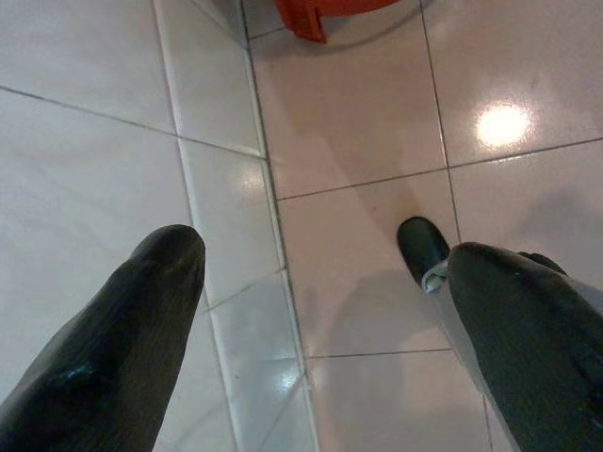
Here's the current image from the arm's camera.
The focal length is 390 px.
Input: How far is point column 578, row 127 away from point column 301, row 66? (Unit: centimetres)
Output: Roughly 44.0 cm.
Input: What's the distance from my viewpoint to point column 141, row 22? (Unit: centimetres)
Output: Roughly 37.4 cm.
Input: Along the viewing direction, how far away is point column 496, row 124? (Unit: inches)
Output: I'd estimate 23.2 in.
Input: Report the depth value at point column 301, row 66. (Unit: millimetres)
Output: Maybe 657 mm.
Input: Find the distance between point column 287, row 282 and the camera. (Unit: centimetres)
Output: About 69.4 cm.
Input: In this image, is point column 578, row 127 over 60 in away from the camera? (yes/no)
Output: No.
